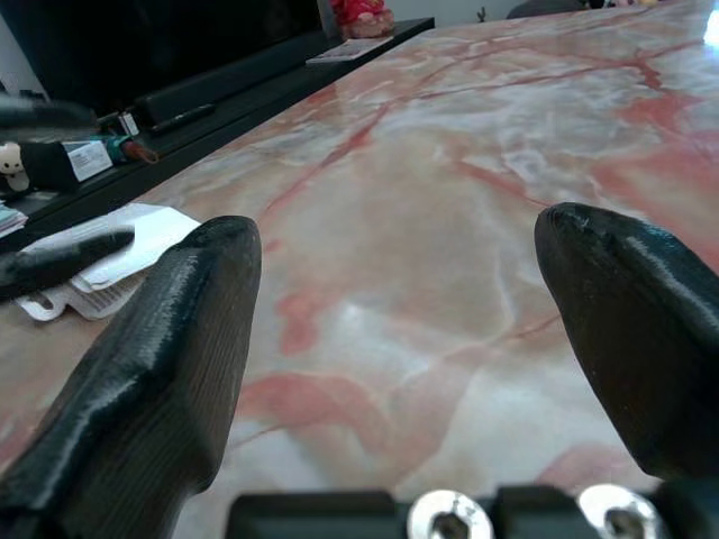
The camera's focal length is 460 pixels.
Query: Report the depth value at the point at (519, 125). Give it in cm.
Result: around 34.4 cm
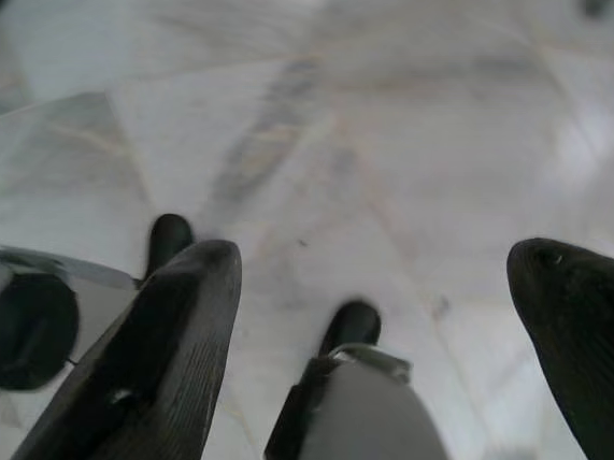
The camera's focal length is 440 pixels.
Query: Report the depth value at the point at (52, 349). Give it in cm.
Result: around 28.2 cm
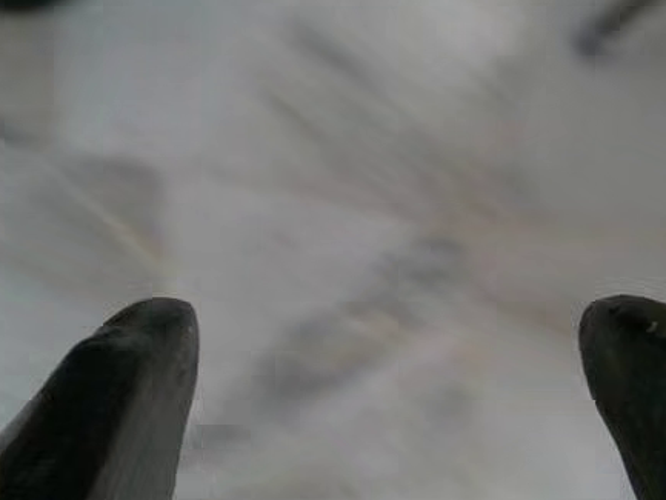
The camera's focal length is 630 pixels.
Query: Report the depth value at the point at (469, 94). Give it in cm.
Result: around 73.9 cm
